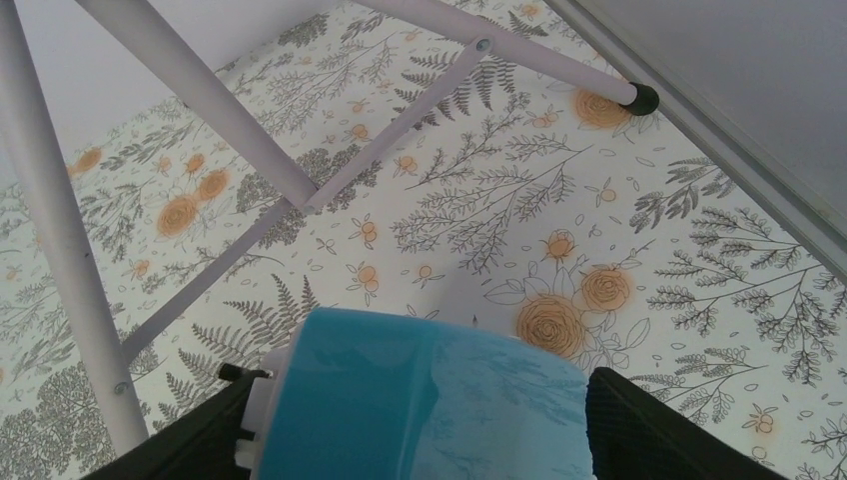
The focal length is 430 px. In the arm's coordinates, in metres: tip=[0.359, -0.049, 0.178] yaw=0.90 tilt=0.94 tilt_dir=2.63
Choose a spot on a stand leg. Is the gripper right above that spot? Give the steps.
Stand leg: at (25, 117)
Where the gripper would land: (434, 396)
Gap right in the image ≈ -0.122 m
Gap up in the image ≈ 0.082 m
Image right, in the arm's axes = (cos(yaw), sin(yaw)) = (cos(0.90), sin(0.90)) = (0.622, 0.783)
Image up, in the arm's axes = (-sin(yaw), cos(yaw)) = (-0.783, 0.622)
Move = gap right · image right + gap up · image up = -0.122 · (0.622, 0.783) + 0.082 · (-0.783, 0.622) = (-0.140, -0.045) m
Target = tip + move = (0.359, -0.049) + (-0.140, -0.045) = (0.219, -0.094) m
Length of the move = √((-0.140)² + (-0.045)²) = 0.147 m
Lined up (within 0.02 m)? 0.147 ≥ 0.02, so no
